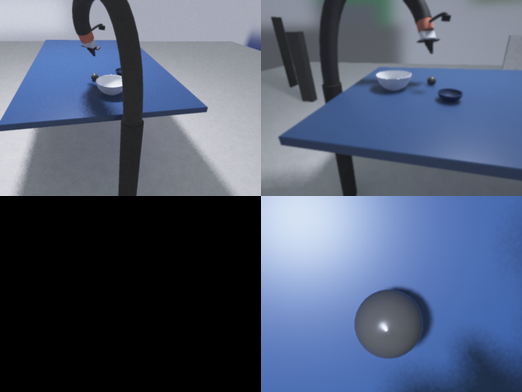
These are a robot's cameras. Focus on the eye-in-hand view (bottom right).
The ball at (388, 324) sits 236 mm from the camera.
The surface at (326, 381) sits 287 mm from the camera.
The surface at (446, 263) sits 273 mm from the camera.
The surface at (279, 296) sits 278 mm from the camera.
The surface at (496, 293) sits 275 mm from the camera.
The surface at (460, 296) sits 276 mm from the camera.
